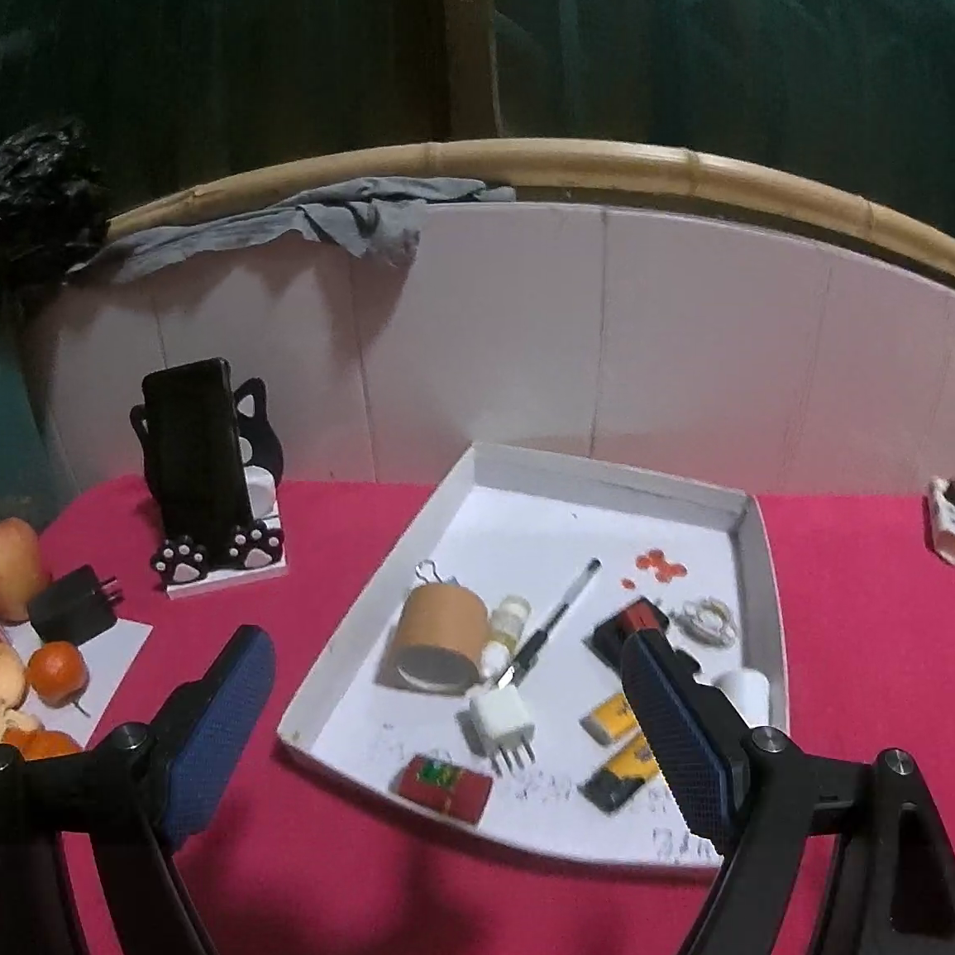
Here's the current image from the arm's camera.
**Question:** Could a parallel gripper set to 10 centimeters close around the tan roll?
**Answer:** yep

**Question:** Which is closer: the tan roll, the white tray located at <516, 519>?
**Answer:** the tan roll

